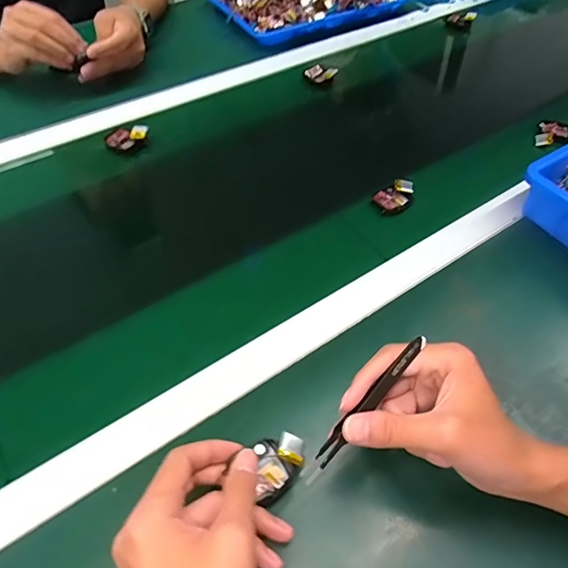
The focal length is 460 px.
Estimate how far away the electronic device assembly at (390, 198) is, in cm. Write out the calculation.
Opposite edges: (376, 206), (413, 182)
Physical size ≈ 5.3 cm
Size in pixels = sqrt((413 - 376)^2 + (206 - 182)^2) = 44 px
Distance from the camera = focal length * physical size / size in pixels = 460 * 5.3 / 44 = 55.4 cm
